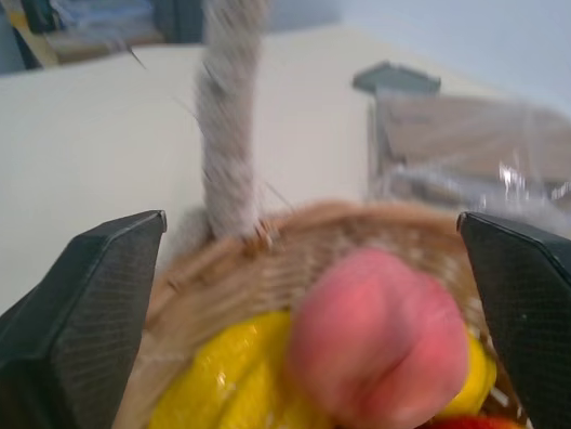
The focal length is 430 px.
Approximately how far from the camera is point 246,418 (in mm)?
160

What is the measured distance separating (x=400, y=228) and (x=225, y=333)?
98mm

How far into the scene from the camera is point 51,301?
2.39 inches

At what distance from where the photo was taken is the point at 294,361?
167 millimetres

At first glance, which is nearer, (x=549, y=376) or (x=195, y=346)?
(x=549, y=376)

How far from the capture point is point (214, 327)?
181mm

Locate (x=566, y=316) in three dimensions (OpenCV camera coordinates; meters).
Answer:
(0.044, 0.016, 0.067)

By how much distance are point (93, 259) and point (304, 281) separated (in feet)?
0.48

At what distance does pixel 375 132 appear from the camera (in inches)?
19.55

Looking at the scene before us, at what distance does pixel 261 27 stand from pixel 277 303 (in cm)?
12.5

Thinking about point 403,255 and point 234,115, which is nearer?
point 234,115

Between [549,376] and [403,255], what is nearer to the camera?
[549,376]

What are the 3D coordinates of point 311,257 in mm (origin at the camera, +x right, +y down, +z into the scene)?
(12, 20, 202)

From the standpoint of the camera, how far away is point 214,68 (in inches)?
4.77

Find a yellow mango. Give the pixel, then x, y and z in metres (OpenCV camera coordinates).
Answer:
(222, 399), at (-0.024, 0.070, 0.164)

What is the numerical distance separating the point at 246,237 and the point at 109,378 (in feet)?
0.35

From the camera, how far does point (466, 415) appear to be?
0.17 metres

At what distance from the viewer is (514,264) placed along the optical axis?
8.0 cm
